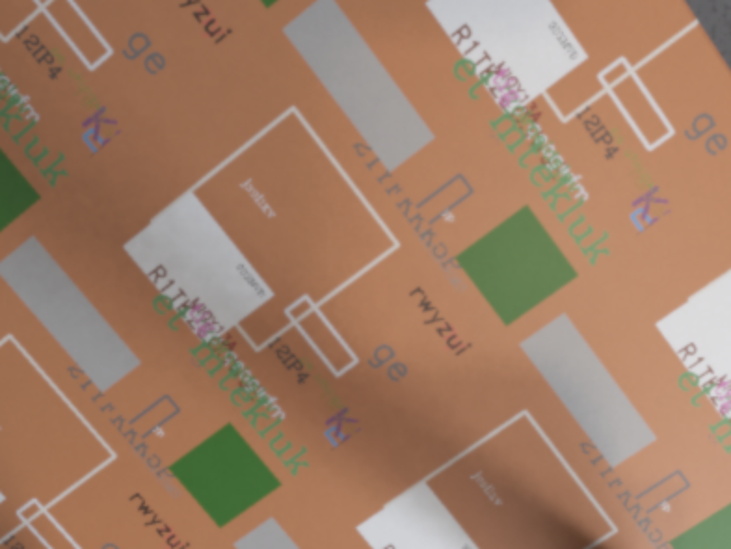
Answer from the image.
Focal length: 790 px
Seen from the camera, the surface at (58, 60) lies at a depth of 0.144 m.
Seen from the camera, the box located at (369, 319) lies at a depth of 0.147 m.
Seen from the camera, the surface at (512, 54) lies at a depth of 0.135 m.
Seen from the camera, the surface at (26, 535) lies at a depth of 0.164 m.
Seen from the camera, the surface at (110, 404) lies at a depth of 0.156 m.
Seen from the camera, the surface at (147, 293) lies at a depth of 0.151 m.
